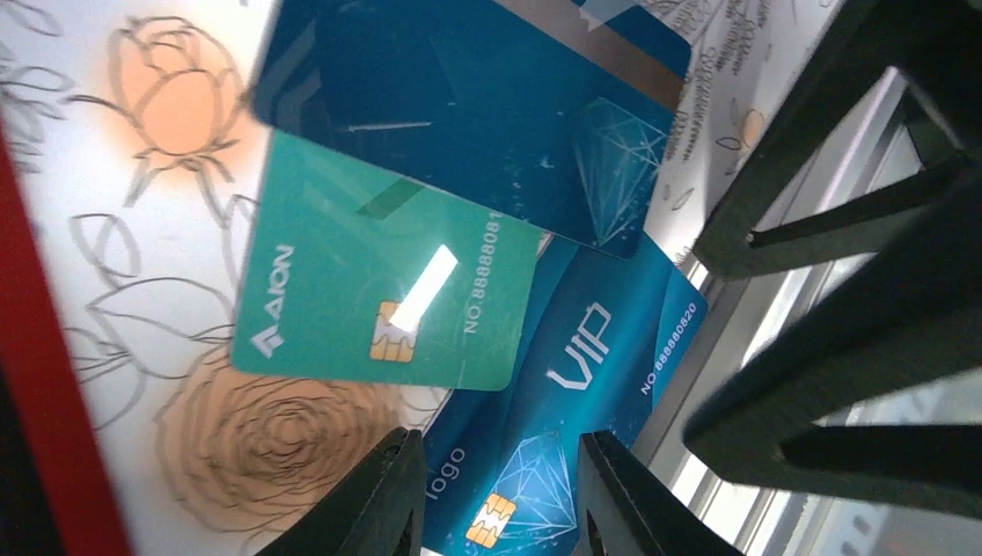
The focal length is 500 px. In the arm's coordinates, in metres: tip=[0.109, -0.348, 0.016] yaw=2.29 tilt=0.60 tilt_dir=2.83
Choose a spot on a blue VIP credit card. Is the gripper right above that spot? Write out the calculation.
Blue VIP credit card: pixel (506, 103)
Where the gripper would land: (476, 436)
Offset right in the image ≈ 0.008 m
Offset up in the image ≈ 0.067 m
Image right, in the arm's axes = (cos(yaw), sin(yaw)) = (cos(2.29), sin(2.29)) = (-0.659, 0.752)
Image up, in the arm's axes = (-sin(yaw), cos(yaw)) = (-0.752, -0.659)
Move = offset right × image right + offset up × image up = 0.008 × (-0.659, 0.752) + 0.067 × (-0.752, -0.659) = (-0.056, -0.038) m
New position = tip + move = (0.109, -0.348) + (-0.056, -0.038) = (0.053, -0.386) m
Distance to move = √((-0.056)² + (-0.038)²) = 0.068 m
Lined up (within 0.02 m)? 0.068 ≥ 0.02, so no
